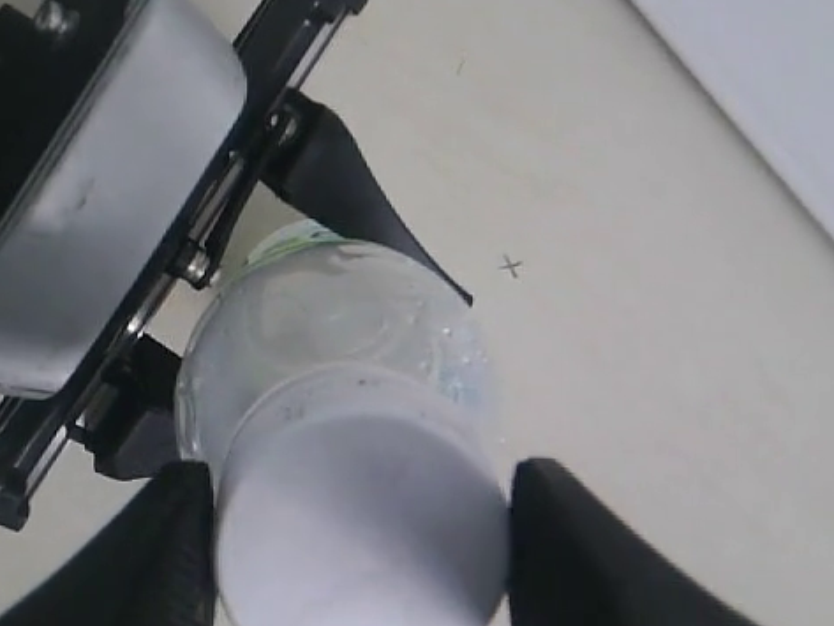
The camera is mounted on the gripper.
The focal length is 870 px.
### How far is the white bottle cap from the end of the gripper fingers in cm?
0.5 cm

